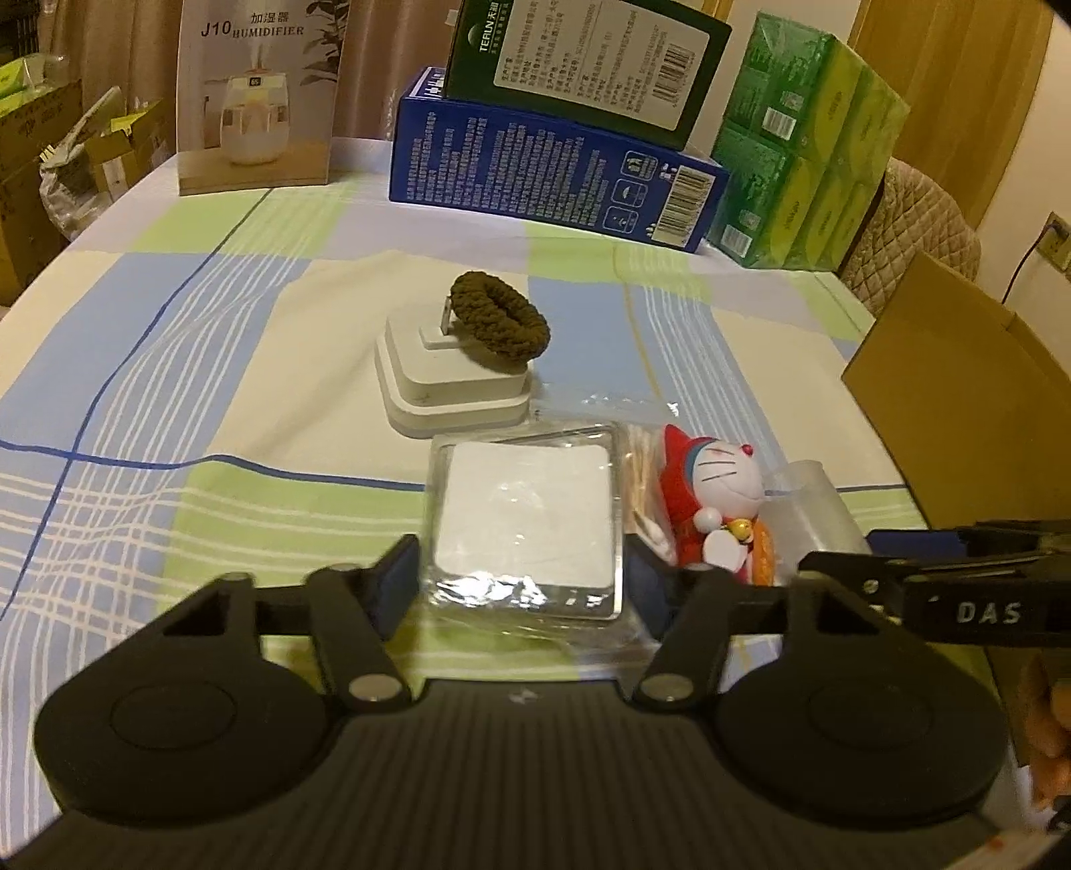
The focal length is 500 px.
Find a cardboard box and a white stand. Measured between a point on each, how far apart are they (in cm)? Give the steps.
Cardboard box: at (459, 155), depth ≈ 34.1 cm
White stand: at (440, 382), depth ≈ 19.7 cm
Difference across the image ≈ 18.9 cm
Depth difference = 34.1 - 19.7 = 14.4 cm
Total distance = √(difference across the image² + depth difference²) = √(18.9² + 14.4²) = 23.8 cm
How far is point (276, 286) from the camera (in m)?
0.256
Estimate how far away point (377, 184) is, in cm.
38.0
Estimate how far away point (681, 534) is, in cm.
17.8
